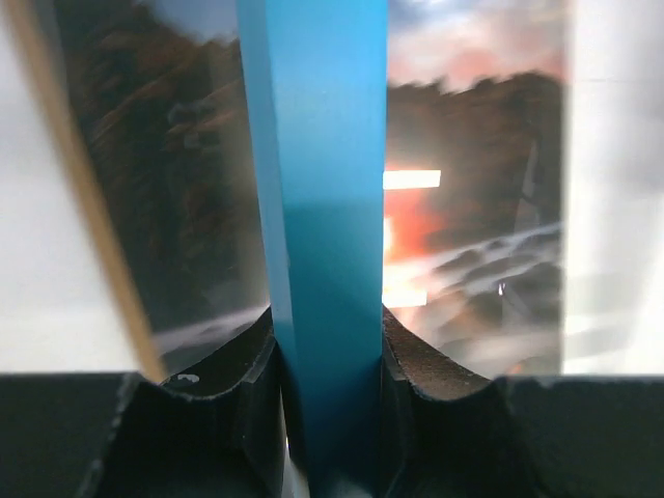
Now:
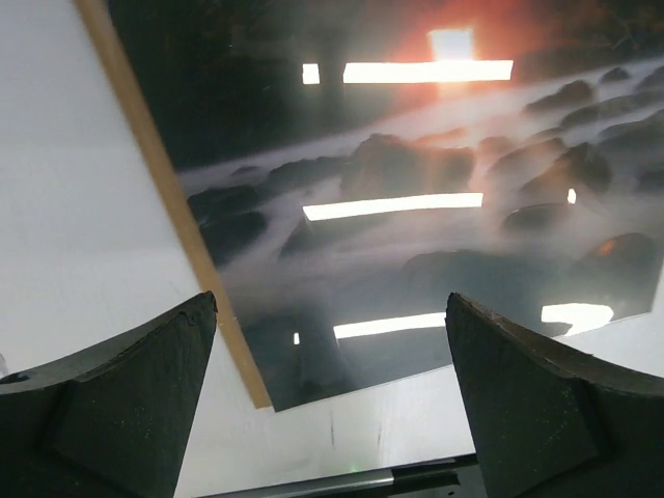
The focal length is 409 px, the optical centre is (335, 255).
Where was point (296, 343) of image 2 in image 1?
hidden
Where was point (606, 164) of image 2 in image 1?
[501, 306]
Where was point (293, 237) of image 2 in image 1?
hidden
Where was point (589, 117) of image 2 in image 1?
[483, 274]
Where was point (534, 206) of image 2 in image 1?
[452, 342]
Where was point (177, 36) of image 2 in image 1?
[164, 232]
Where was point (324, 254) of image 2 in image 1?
hidden
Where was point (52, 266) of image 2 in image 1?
hidden
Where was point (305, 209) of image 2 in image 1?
hidden
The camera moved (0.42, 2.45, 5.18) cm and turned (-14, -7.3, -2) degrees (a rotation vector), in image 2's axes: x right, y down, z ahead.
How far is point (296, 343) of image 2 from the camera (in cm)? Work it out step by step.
In image 1: hidden, so can't triangulate
Depth by eye ≈ 27.8 cm
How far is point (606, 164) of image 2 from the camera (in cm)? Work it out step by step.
In image 1: (501, 306)
Lens distortion: small
Corrected for the turn = (501, 306) rotated by (14, 7.3, 2) degrees = (565, 213)
Disparity in y = 213 − 164 = 49 px
Pixels from centre = 213 − 255 = -42 px
Depth = (focal length × move down − pixels from centre × move ahead) ÷ disparity = (409 × 2.45 − (-42) × 5.18) ÷ 49 = (1002.05 − (-217.56)) ÷ 49 = 1219.61 ÷ 49 = 24.9 cm
